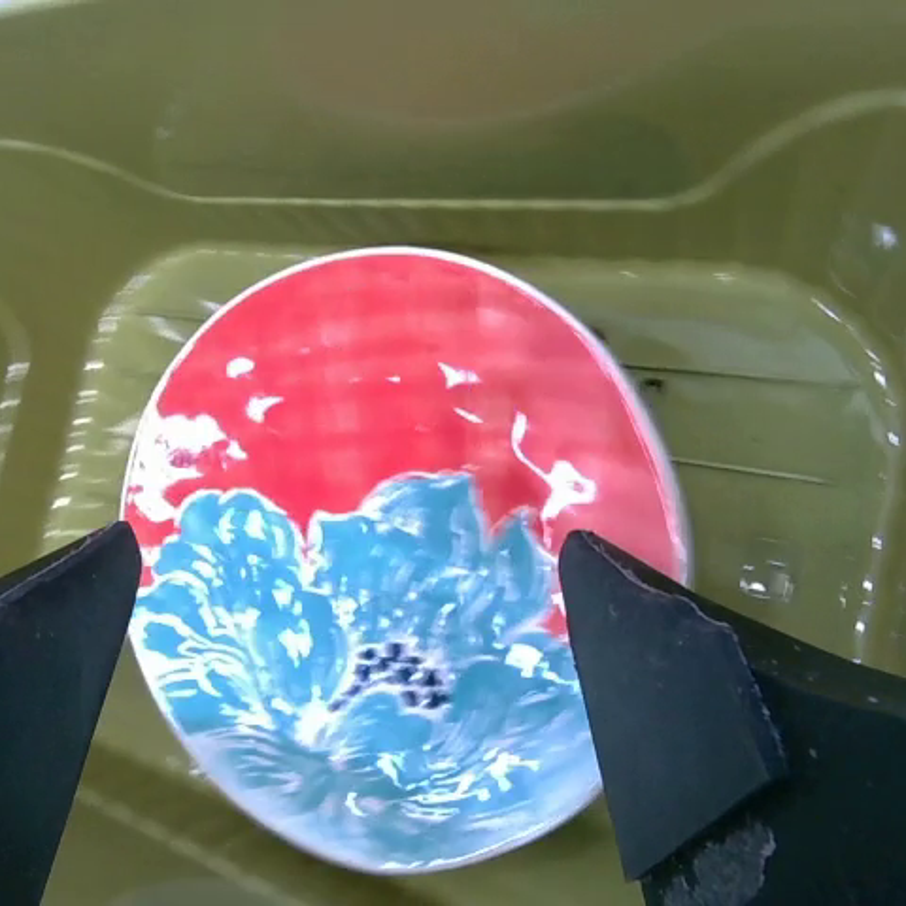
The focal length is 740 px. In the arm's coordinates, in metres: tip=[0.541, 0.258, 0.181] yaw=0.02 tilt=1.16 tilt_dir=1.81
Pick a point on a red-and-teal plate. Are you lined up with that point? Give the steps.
Red-and-teal plate: at (399, 567)
Where the gripper would land if lowered vertically: (461, 571)
Gap right in the image ≈ -0.018 m
Gap up in the image ≈ 0.002 m
Image right, in the arm's axes = (cos(yaw), sin(yaw)) = (cos(0.02), sin(0.02)) = (1.000, 0.020)
Image up, in the arm's axes = (-sin(yaw), cos(yaw)) = (-0.020, 1.000)
Move = gap right × image right + gap up × image up = -0.018 × (1.000, 0.020) + 0.002 × (-0.020, 1.000) = (-0.018, 0.002) m
Goal = tip + move = (0.541, 0.258) + (-0.018, 0.002) = (0.523, 0.260) m
Distance to move = √((-0.018)² + 0.002²) = 0.018 m
Lined up (within 0.02 m)? 0.018 < 0.02, so yes
